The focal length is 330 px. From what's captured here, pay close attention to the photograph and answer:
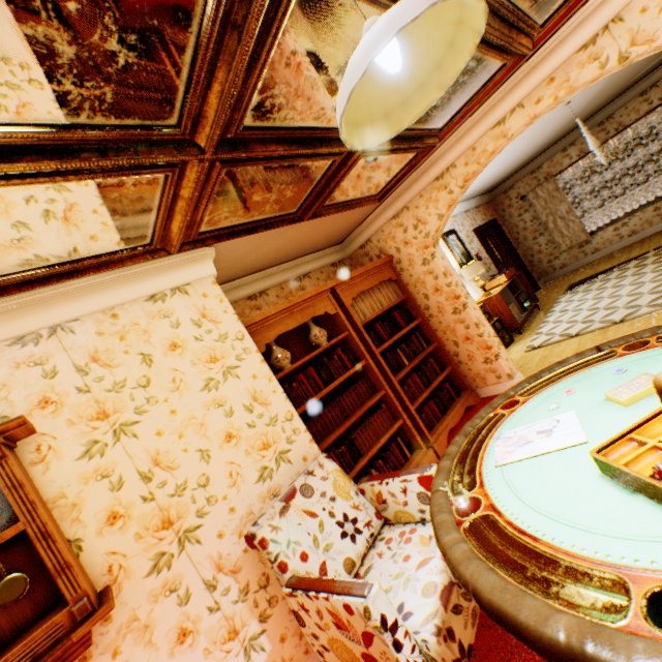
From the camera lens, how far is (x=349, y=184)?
3.37 m

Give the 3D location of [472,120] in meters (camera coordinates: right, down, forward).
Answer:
(1.52, -2.26, 3.56)

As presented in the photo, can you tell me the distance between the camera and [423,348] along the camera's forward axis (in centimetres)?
482

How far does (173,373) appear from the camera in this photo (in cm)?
245

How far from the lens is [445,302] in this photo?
186 inches

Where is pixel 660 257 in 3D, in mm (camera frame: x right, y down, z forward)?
(6155, -1382, 6184)

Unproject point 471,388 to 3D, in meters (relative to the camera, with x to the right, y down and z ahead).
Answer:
(2.12, 0.87, 5.01)

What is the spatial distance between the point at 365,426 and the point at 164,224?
9.09 feet

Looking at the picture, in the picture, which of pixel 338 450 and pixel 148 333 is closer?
pixel 148 333

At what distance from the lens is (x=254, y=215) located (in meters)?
2.83

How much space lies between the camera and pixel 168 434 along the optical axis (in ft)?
7.52

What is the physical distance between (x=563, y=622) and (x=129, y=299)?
2759mm

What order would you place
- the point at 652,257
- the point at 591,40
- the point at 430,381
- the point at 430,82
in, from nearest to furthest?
the point at 430,82 < the point at 591,40 < the point at 430,381 < the point at 652,257

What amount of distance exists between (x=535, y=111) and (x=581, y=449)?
3.54 metres

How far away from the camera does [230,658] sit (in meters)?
2.04

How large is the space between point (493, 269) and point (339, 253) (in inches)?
201

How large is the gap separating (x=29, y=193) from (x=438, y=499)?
7.14 feet

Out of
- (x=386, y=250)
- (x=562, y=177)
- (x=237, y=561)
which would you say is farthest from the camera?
(x=562, y=177)

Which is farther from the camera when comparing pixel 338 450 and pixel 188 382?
pixel 338 450

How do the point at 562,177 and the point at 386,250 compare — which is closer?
the point at 386,250

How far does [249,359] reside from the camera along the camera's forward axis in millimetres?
2824

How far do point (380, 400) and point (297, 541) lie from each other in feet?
7.31

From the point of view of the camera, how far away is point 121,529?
1.98m
